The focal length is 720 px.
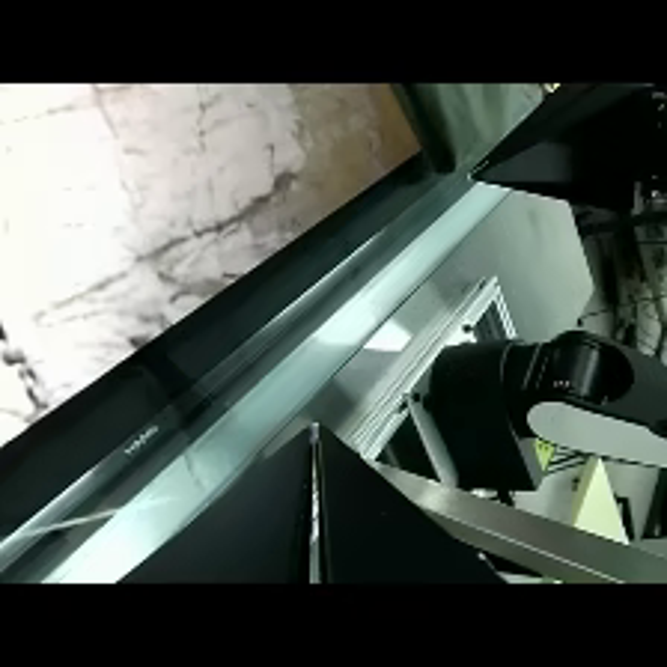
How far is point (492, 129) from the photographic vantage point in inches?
34.13

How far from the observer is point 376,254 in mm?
681

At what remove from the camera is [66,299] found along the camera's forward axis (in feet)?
1.41

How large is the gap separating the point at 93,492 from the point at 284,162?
1.012 ft

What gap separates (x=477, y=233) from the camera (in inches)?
32.98

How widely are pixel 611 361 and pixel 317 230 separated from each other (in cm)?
27.3

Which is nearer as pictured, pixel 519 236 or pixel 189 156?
pixel 189 156

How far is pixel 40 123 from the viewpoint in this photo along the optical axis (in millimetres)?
426

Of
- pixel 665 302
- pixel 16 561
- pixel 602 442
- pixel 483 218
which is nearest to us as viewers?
pixel 16 561

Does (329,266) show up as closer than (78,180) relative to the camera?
No

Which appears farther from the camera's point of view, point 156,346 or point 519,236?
point 519,236

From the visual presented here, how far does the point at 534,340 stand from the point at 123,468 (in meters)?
0.64

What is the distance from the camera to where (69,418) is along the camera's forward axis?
0.43 meters

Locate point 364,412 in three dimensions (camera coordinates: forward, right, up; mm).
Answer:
(615, 46, -58)

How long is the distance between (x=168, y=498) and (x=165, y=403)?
6.4 cm

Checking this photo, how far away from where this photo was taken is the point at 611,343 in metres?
0.60

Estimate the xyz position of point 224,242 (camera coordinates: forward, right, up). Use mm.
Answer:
(533, -64, 76)

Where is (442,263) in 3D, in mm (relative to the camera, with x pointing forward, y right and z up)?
(768, 140, 87)

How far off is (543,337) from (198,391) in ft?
1.97

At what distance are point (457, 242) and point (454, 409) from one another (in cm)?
23.6

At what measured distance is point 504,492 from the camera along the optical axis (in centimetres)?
67.8

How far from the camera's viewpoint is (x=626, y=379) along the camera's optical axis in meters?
0.58

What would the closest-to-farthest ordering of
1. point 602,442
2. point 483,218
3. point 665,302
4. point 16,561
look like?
1. point 16,561
2. point 602,442
3. point 483,218
4. point 665,302
